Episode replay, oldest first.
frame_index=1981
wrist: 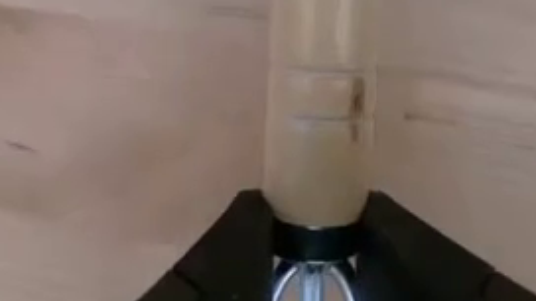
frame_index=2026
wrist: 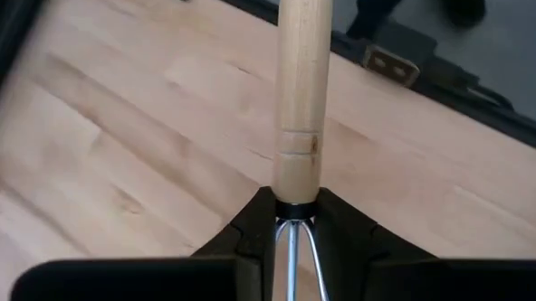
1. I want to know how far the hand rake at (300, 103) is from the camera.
approx. 9.4 centimeters
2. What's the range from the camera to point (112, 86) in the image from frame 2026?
approx. 35.1 centimeters
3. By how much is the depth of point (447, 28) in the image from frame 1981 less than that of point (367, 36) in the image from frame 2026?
15.0 centimeters
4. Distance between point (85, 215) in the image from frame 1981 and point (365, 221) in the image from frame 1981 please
approx. 7.7 centimeters
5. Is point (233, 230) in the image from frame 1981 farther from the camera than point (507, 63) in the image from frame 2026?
no
